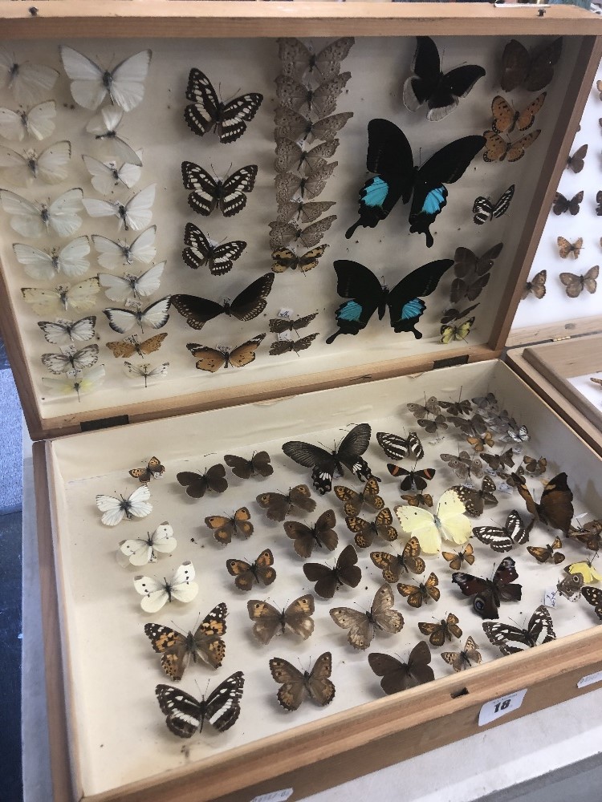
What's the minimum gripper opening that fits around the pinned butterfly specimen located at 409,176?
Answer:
11.0 cm.
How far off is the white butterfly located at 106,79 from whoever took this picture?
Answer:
60.5 cm.
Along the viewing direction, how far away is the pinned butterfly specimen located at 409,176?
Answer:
73.3 cm.
